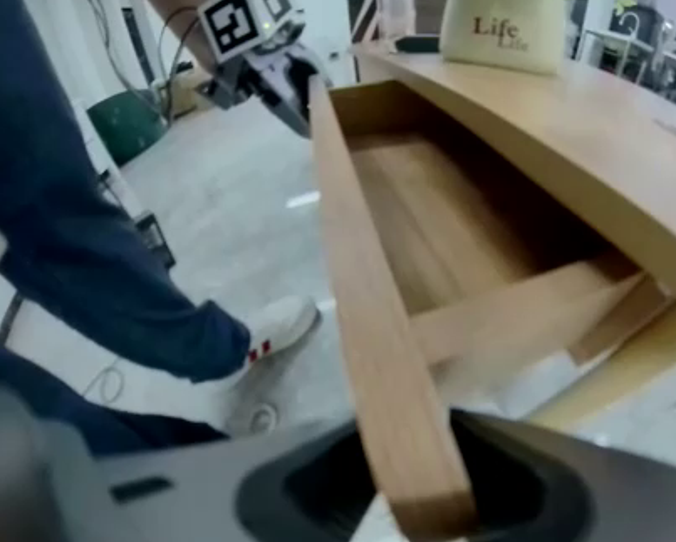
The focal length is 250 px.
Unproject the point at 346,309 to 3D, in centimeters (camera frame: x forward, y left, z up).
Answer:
(10.0, -0.3, -1.5)

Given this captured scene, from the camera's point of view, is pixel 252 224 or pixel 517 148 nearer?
pixel 517 148

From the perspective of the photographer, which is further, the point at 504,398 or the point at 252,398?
the point at 252,398

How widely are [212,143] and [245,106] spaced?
3.362 feet

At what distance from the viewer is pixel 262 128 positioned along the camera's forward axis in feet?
5.706

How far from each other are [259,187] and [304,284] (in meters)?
0.644

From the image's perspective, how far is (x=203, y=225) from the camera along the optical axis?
1035 millimetres

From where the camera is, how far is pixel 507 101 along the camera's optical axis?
0.101 metres

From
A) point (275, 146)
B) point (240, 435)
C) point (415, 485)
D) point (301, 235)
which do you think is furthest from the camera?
point (275, 146)

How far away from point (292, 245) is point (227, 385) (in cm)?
43.0

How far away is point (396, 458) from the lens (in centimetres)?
8.4

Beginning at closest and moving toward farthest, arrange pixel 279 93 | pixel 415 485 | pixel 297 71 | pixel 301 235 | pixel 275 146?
pixel 415 485 → pixel 279 93 → pixel 297 71 → pixel 301 235 → pixel 275 146

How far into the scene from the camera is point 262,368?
0.563 m

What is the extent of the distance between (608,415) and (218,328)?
810 mm

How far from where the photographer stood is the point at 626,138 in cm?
6.5

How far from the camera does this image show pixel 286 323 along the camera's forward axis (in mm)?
567

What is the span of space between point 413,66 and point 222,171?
1.420m

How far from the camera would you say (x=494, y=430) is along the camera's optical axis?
0.245 feet

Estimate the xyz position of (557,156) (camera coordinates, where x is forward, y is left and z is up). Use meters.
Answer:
(0.067, -0.079, 0.046)

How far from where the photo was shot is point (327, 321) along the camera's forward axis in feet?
1.958

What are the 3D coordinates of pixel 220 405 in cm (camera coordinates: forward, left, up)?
(53.6, 28.1, -29.3)

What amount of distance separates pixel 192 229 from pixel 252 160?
1.771 ft

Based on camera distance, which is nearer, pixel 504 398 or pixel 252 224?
pixel 504 398
